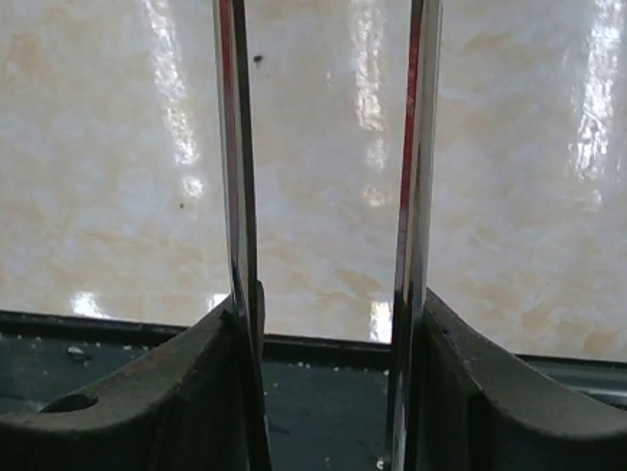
Q: Tell me how far into the scene the surface at (280, 336) sits, measured from the camera. (Unit: inches)
A: ~14.1in.
Q: Distance of the surface at (594, 342) from camera < 6in? Answer yes or no.
A: No.
Q: What distance separates the surface at (337, 194) from the camera? (Unit: inches)
A: ~11.7in.
Q: In terms of distance from the camera, does the surface at (574, 9) exceed the surface at (388, 226)? Answer yes or no.
A: No.
Q: Calculate the distance from the surface at (5, 71) to the surface at (280, 336). (Unit: inches)
A: ~8.5in.
Q: depth of the surface at (63, 262)
(Unit: inches)
A: ~14.7in.
Q: How far is it from the surface at (63, 262) over to the surface at (594, 342)? (Unit: inches)
A: ~12.9in.
Q: i need the depth for the surface at (5, 71)
(Unit: inches)
A: ~12.2in.
